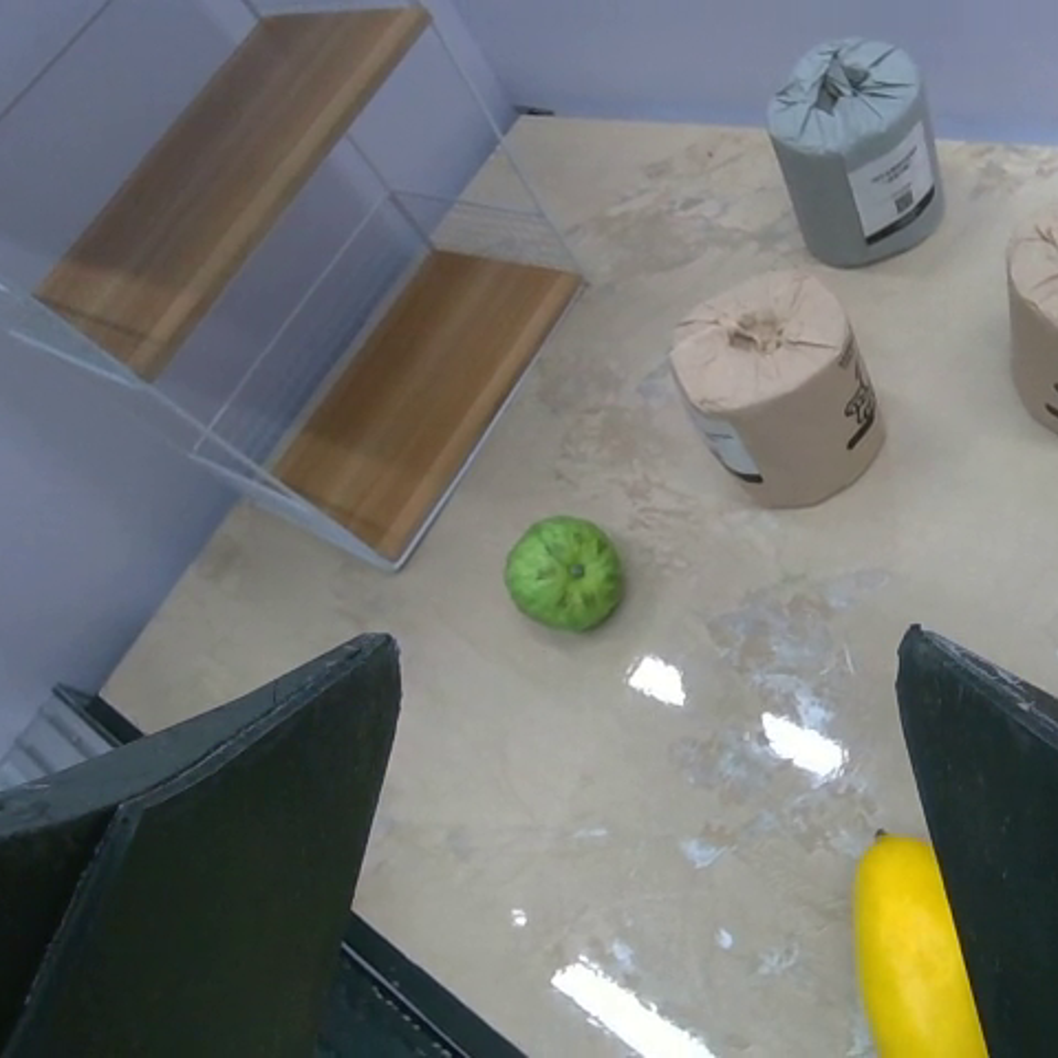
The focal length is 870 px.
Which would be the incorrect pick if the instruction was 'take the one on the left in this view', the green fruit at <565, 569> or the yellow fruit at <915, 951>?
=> the yellow fruit
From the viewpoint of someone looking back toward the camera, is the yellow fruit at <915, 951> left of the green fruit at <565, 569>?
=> yes
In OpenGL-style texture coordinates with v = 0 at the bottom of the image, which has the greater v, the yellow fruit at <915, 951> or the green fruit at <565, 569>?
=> the green fruit
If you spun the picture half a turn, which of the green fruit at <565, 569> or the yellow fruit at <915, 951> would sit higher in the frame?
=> the yellow fruit
